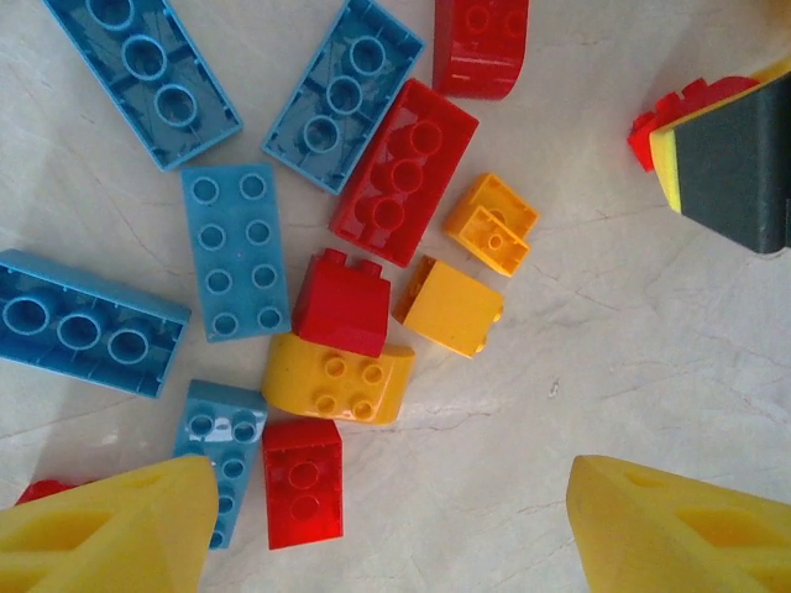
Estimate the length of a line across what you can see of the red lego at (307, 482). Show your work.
Physical size ~ 3.2 cm
Edges: (264, 485), (342, 480)
Apparent size = sqrt((342 - 264)**2 + (485 - 480)**2) = 78 px
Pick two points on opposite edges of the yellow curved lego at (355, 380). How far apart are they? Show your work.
Physical size ~ 6.0 cm
Edges: (266, 371), (405, 386)
Apparent size = sqrt((405 - 266)**2 + (386 - 371)**2) = 140 px
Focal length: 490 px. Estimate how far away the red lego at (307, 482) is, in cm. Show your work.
Distance = focal length * physical size / apparent size = 490 * 3.2 / 78 = 20.1 cm
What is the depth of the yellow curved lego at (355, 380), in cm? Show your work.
Distance = focal length * physical size / apparent size = 490 * 6.0 / 140 = 21.0 cm
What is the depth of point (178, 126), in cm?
15.8
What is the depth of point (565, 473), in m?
0.270
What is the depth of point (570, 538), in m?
0.283
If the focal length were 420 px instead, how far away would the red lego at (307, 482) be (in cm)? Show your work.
Distance = focal length * physical size / apparent size = 420 * 3.2 / 78 = 17.2 cm
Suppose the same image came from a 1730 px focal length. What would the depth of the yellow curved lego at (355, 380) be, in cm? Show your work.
Distance = focal length * physical size / apparent size = 1730 * 6.0 / 140 = 74.1 cm
